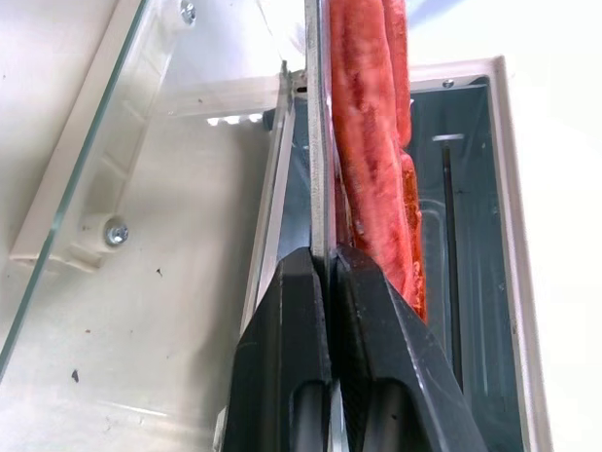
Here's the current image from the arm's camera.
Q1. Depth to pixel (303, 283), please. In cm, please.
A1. Roughly 7.2cm from the viewpoint.

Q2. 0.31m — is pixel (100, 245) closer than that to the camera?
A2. yes

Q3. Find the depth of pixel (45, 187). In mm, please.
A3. 145mm or so.

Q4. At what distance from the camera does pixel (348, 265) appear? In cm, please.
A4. That's 7.7cm.

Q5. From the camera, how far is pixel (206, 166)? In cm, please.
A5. It's roughly 26.8cm from the lens.

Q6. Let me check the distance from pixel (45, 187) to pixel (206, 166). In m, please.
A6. I'd say 0.130m.

